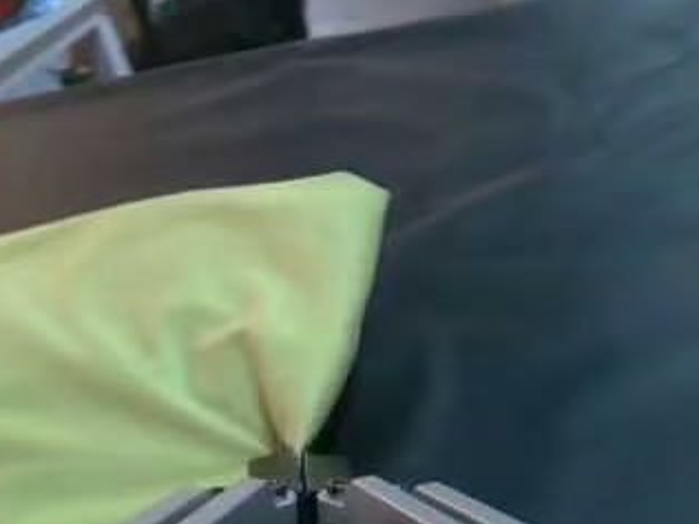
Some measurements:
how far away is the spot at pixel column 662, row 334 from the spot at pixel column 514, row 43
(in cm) 25.4 cm
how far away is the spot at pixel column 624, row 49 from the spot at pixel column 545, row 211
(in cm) 14.3 cm
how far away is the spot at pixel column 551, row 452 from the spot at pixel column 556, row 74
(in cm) 24.6 cm
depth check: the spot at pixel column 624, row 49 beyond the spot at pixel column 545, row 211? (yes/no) Yes
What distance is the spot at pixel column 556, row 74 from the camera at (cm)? 39.9 cm
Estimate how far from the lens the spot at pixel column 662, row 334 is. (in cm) 23.7 cm
